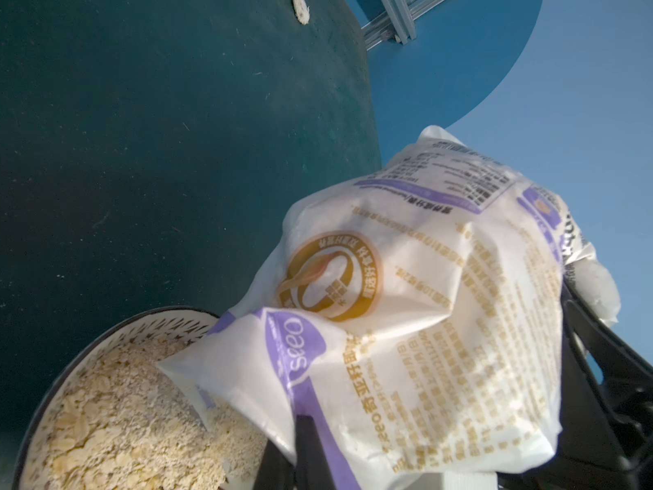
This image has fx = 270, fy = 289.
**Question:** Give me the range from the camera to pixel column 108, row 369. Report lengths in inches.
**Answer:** About 4.4 inches

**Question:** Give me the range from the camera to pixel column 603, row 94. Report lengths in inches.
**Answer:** About 21.1 inches

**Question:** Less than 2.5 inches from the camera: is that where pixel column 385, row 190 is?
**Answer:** No

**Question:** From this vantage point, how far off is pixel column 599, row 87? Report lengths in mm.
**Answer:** About 538 millimeters

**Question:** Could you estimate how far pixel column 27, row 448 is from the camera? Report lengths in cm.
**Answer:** About 7.4 centimeters

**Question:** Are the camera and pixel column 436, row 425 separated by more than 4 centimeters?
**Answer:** Yes

